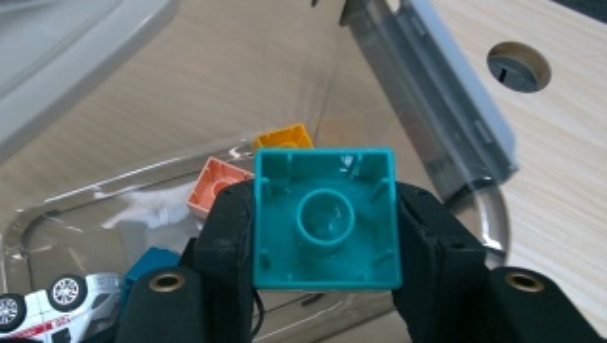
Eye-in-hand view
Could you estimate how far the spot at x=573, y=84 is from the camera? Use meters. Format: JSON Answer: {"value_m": 0.326}
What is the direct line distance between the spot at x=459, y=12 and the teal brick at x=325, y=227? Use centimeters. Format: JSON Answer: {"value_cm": 31.8}
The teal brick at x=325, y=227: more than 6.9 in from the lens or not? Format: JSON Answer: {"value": false}
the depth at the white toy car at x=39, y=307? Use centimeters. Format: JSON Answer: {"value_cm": 18.4}
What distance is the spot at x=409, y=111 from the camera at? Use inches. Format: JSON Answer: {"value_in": 6.2}
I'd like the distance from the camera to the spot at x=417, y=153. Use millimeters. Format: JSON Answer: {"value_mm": 160}
